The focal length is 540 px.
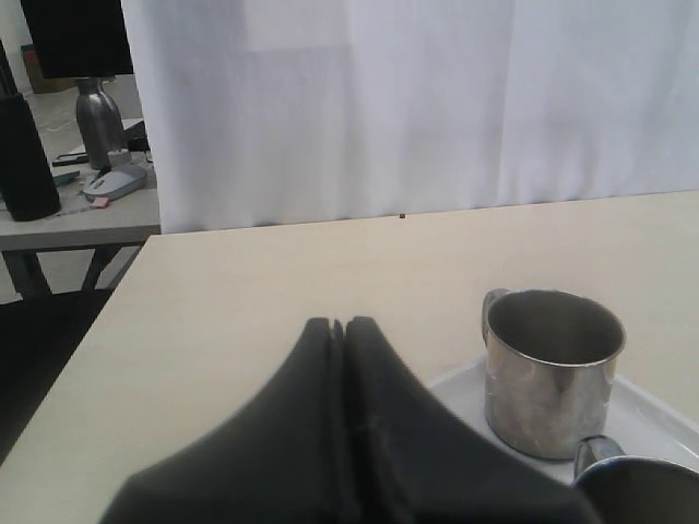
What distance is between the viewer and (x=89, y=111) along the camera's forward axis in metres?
1.055

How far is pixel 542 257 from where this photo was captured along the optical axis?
0.591 meters

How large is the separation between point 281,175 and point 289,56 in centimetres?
14.7

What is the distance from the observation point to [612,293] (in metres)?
0.520

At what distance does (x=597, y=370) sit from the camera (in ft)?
1.056

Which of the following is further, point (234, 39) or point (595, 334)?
point (234, 39)

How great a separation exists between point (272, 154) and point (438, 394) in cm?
38.0

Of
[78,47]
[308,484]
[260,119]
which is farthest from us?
[78,47]

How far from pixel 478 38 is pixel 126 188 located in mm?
643

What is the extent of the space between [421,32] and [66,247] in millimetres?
614

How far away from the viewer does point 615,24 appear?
0.598m

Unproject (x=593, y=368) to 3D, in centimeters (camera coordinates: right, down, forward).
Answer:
(14.5, 7.7, 32.0)

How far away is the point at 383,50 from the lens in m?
0.606

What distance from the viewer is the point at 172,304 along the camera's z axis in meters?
0.568

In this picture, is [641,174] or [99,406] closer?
[99,406]

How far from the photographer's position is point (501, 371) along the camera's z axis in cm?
34.8

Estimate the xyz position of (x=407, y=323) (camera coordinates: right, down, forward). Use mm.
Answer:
(57, 81, 503)

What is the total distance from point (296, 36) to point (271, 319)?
0.312 metres

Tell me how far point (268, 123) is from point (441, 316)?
12.38 inches

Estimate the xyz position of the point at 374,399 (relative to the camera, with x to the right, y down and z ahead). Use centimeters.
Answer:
(0.4, 2.4, 8.1)

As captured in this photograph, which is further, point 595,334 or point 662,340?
point 662,340

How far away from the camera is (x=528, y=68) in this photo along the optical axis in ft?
2.028

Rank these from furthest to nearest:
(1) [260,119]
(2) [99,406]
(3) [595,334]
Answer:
(1) [260,119] → (2) [99,406] → (3) [595,334]
